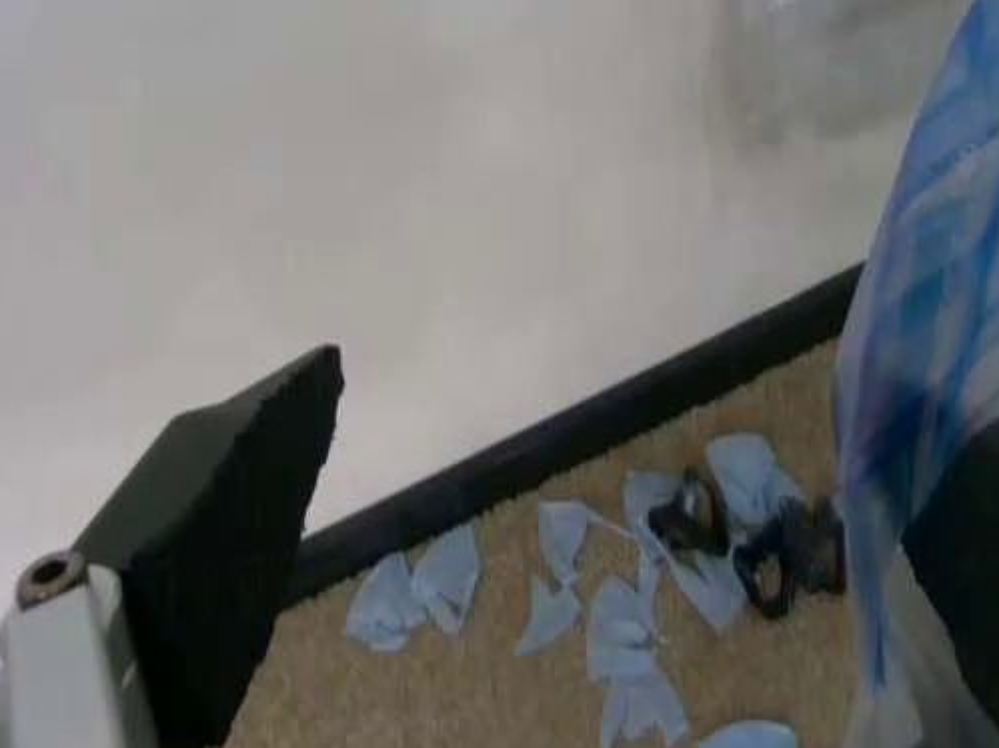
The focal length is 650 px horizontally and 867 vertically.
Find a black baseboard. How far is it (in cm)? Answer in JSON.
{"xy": [513, 467], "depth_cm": 48.1}
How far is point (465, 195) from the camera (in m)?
0.34
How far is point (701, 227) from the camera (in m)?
0.41
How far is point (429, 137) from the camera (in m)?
0.31
